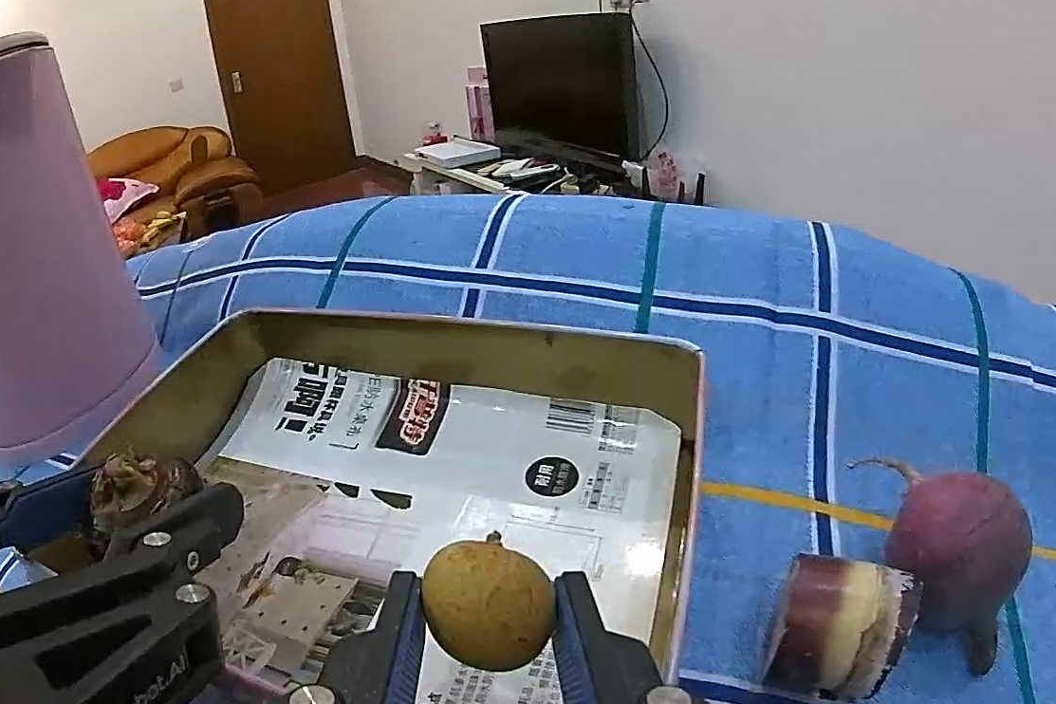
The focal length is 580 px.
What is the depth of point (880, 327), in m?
0.199
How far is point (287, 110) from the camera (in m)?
3.596
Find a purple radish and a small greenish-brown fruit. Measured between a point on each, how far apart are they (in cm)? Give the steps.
Purple radish: pixel (963, 537), depth ≈ 11.9 cm
Small greenish-brown fruit: pixel (489, 605), depth ≈ 10.3 cm
Gap in the image plane ≈ 13.1 cm
Depth gap = 11.9 - 10.3 = 1.6 cm
Straight-line distance = sqrt(gap in the image plane^2 + depth gap^2) = sqrt(13.1^2 + 1.6^2) = 13.2 cm
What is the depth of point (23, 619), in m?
0.082
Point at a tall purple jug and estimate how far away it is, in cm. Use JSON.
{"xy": [30, 301], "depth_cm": 23.0}
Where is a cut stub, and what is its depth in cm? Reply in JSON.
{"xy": [842, 622], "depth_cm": 11.8}
